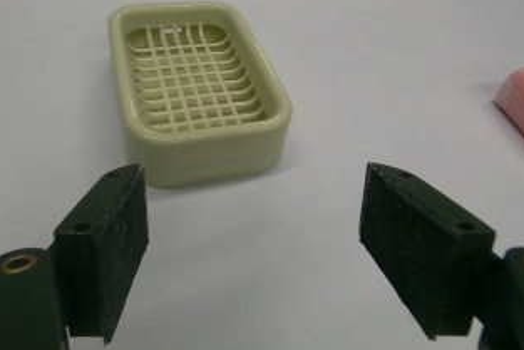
Q1. Quick check: width of the pale green soap dish, in centimeters? Answer in JSON.
A1. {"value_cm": 8.3}

